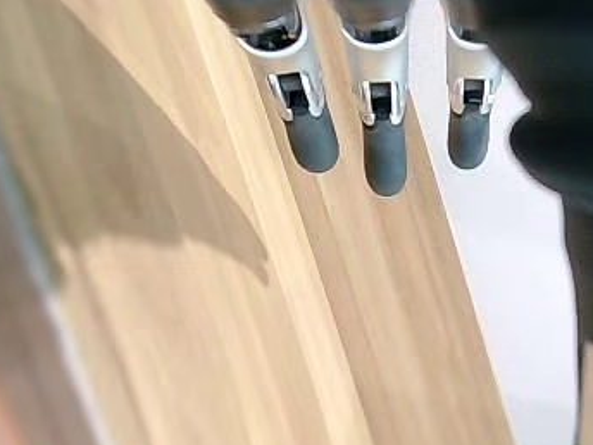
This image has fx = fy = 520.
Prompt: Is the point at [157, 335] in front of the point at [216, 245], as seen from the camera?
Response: Yes.

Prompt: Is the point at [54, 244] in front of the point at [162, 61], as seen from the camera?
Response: Yes.

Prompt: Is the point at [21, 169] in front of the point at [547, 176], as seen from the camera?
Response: No.

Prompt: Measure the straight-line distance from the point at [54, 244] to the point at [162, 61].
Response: Around 0.084 m.

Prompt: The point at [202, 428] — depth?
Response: Around 0.105 m.

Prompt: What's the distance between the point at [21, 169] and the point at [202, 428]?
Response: Around 0.056 m.

